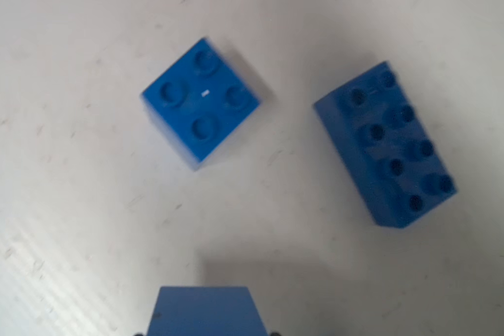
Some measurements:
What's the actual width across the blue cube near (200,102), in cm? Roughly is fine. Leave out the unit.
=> 3
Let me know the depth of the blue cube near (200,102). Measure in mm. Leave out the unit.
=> 118
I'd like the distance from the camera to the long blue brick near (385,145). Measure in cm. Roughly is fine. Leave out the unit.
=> 14
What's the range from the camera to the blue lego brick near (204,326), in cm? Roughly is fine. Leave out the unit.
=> 9
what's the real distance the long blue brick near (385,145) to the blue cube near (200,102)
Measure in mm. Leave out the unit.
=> 86
